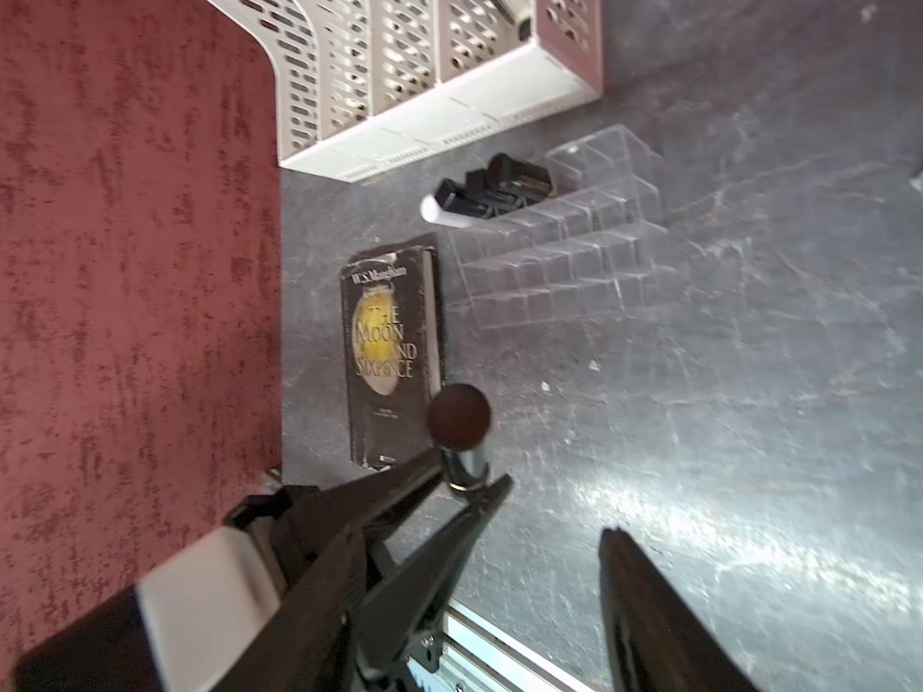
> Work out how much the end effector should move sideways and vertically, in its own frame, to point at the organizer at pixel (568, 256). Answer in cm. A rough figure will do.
It's 7 cm to the right and 3 cm down.
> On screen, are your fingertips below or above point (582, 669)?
The fingertips appear above point (582, 669) in the image.
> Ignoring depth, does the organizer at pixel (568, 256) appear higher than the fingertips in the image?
Yes.
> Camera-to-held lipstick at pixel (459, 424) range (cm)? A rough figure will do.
Approximately 13 cm.
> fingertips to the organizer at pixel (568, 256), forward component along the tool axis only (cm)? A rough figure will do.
Estimated 26 cm.
